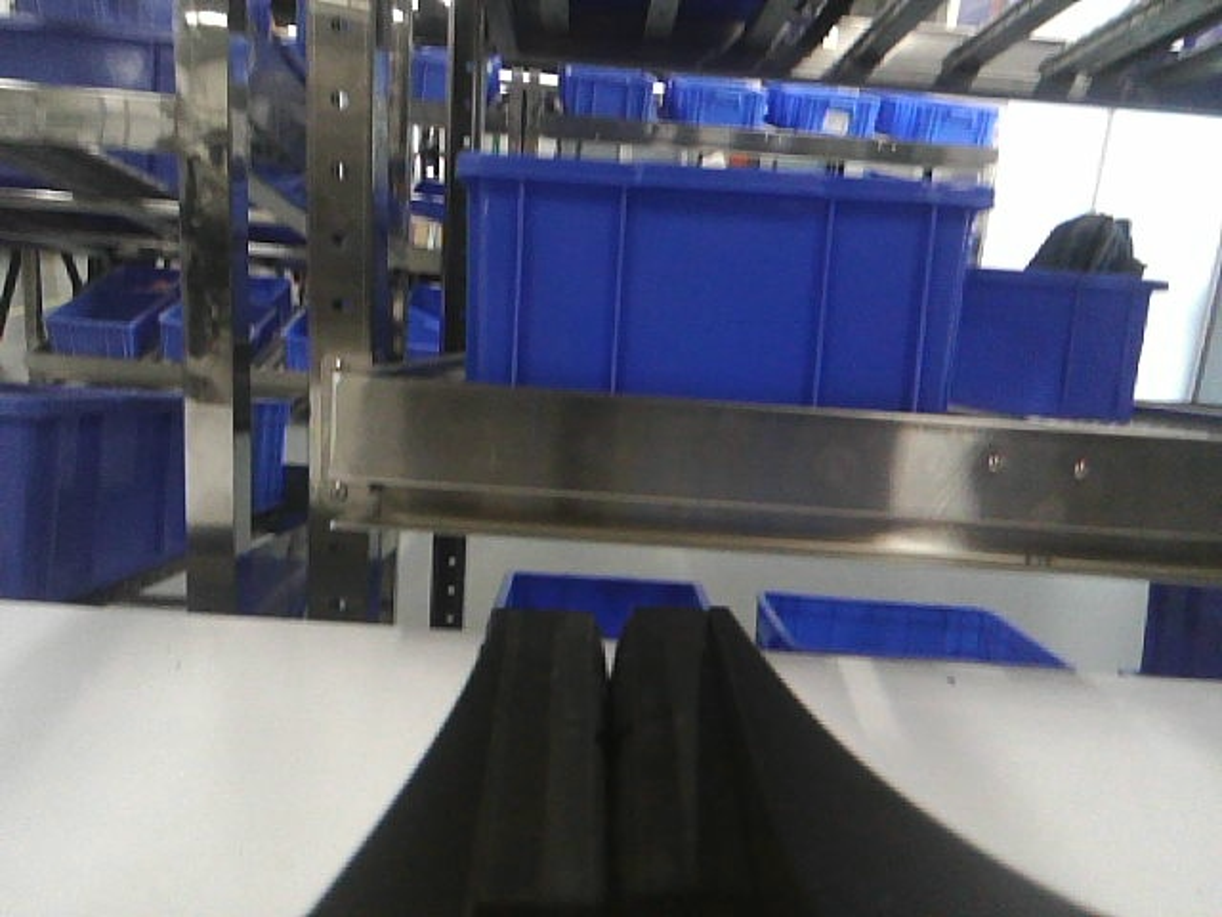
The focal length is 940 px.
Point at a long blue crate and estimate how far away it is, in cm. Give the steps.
Position in the image: (732, 285)
Opposite edges: (468, 268), (959, 298)
Size in the image = sqrt((959 - 468)^2 + (298 - 268)^2) = 492 px
Physical size: about 32.9 cm
Depth = focal length * physical size / size in the image = 940 * 32.9 / 492 = 62.9 cm
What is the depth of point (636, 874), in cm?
7.5
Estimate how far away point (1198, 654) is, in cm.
111.1
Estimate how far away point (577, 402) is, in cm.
62.2
